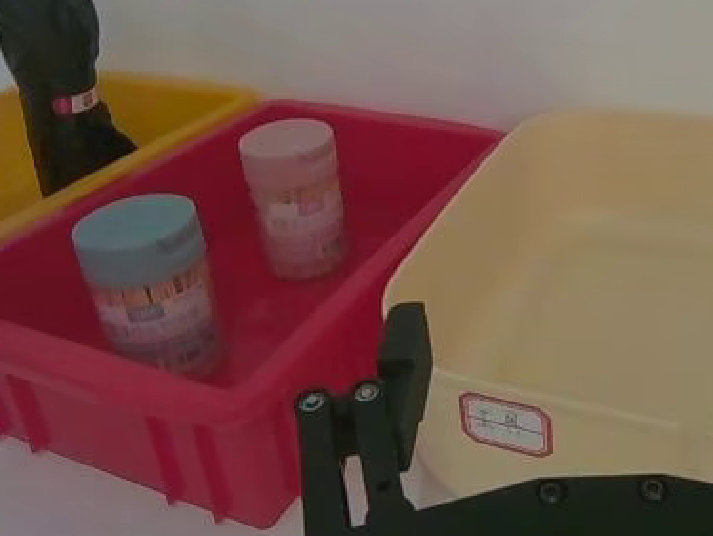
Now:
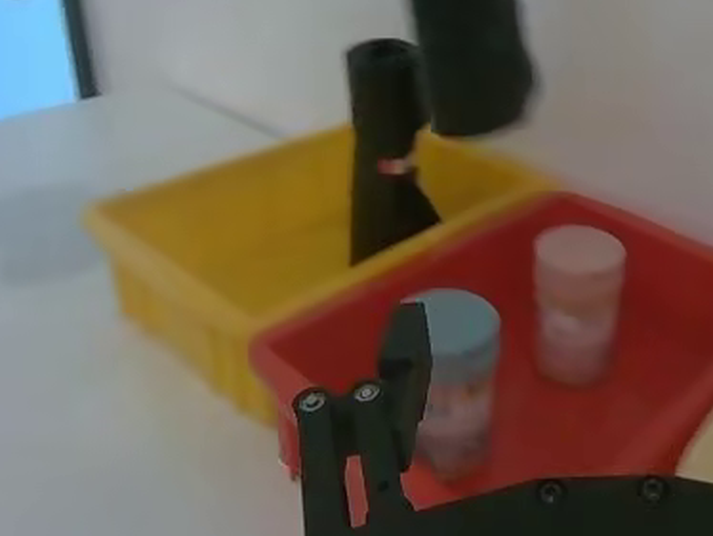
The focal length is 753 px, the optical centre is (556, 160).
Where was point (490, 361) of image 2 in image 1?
[194, 250]
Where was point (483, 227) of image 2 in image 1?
[185, 144]
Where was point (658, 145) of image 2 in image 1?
[359, 34]
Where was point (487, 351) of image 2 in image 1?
[186, 242]
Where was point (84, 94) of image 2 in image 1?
out of view
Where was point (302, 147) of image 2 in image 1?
out of view
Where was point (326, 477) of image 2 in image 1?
on the gripper
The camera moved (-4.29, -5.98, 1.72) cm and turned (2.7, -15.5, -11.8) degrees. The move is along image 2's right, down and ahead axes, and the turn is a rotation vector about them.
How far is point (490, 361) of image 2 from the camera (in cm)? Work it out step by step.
Match in image 1: (194, 250)
Lens distortion: small
Without the rotation = (194, 250) rotated by (-2.7, 15.5, 11.8) degrees = (406, 227)
Disparity in y = 227 − 361 = -134 px
Pixels from centre = 227 − 160 = 67 px
Depth = (focal length × move down − pixels from centre × move ahead) ÷ disparity = (753 × (-5.98) − 67 × 1.72) ÷ (-134) = (-4502.94 − 115.24) ÷ (-134) = -4618.18 ÷ (-134) = 34.5 cm
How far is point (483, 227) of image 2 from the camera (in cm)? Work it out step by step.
Match in image 1: (185, 144)
Lens distortion: small
Without the rotation = (185, 144) rotated by (-2.7, 15.5, 11.8) degrees = (419, 130)
Disparity in y = 130 − 227 = -97 px
Pixels from centre = 130 − 160 = -30 px
Depth = (focal length × move down − pixels from centre × move ahead) ÷ disparity = (753 × (-5.98) − (-30) × 1.72) ÷ (-97) = (-4502.94 − (-51.6)) ÷ (-97) = -4451.34 ÷ (-97) = 45.9 cm
